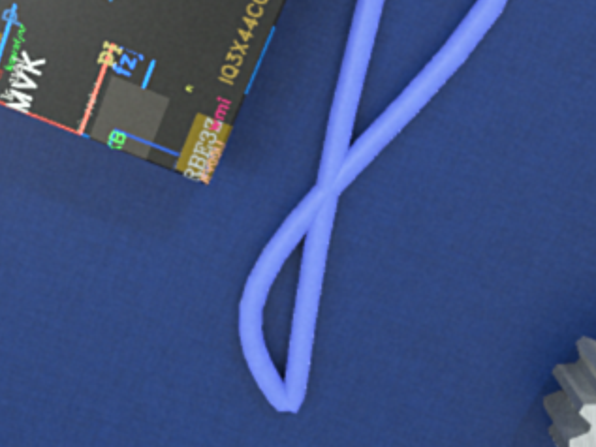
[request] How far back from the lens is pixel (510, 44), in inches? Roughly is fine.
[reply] 7 in
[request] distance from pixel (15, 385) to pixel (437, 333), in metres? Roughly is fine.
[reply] 0.12 m
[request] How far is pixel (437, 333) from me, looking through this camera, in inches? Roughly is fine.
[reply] 8 in
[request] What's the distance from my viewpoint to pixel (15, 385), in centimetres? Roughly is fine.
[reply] 21 cm
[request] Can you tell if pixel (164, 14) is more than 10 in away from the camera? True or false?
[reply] false
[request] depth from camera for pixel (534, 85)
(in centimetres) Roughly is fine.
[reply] 19 cm
